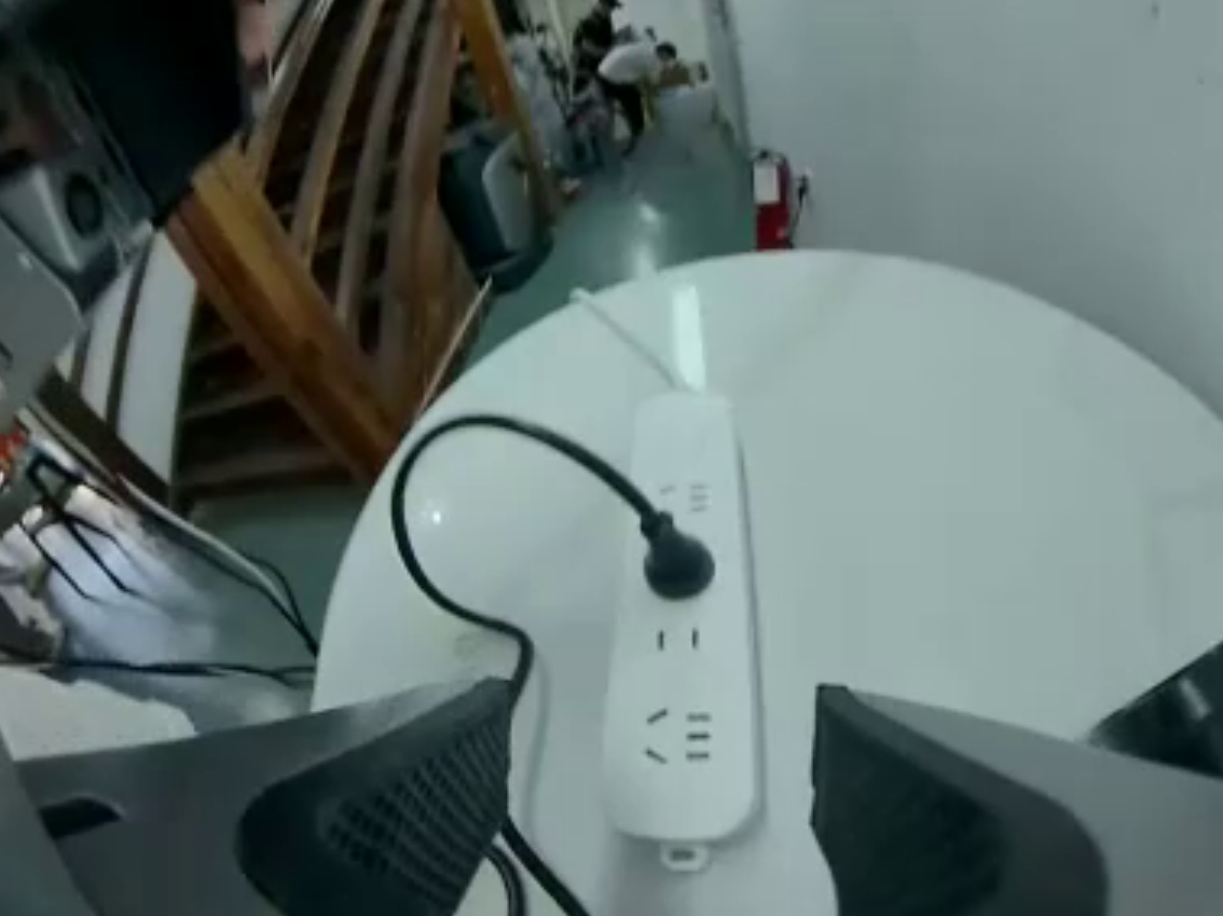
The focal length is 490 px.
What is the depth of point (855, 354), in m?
0.302
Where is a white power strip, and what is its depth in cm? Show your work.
Pixel: (684, 658)
Opposite edges: (616, 631), (752, 631)
Size in pixels = 752 - 616 = 136 px
Physical size: about 5.2 cm
Distance = focal length * physical size / size in pixels = 490 * 5.2 / 136 = 18.7 cm
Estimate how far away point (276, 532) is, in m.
1.564
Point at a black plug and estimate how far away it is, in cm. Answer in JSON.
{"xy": [677, 561], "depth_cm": 18.5}
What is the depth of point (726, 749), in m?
0.147
